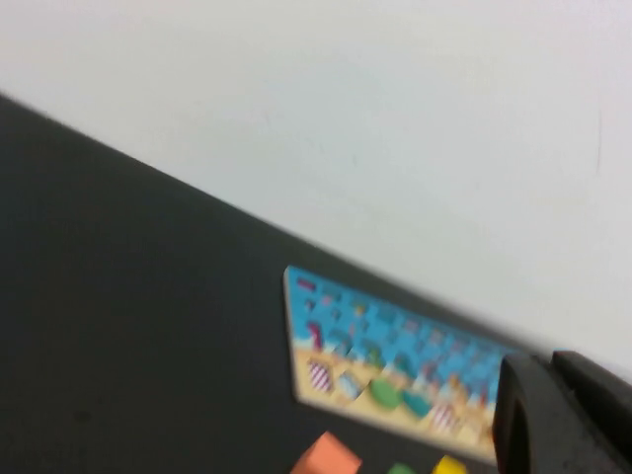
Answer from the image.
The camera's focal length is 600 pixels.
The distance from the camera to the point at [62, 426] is 39 centimetres.
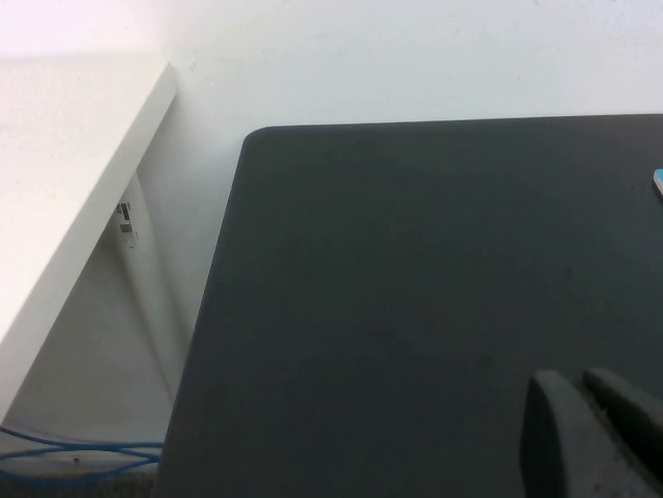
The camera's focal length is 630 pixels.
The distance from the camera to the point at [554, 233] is 51 centimetres.
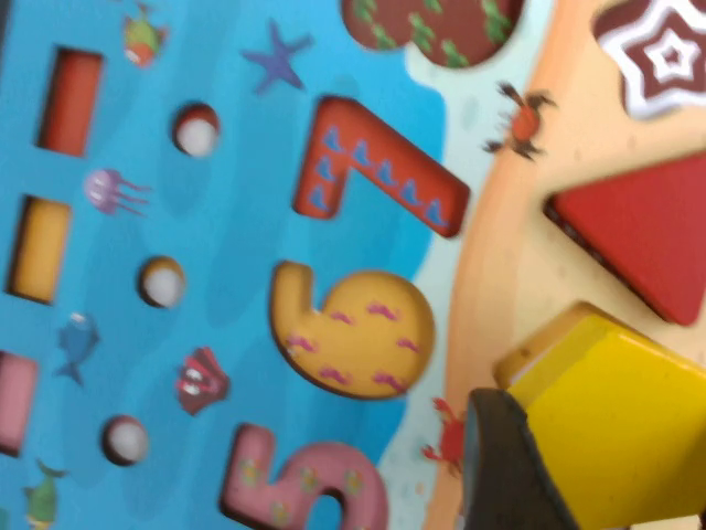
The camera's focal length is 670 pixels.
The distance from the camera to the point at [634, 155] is 13 centimetres.
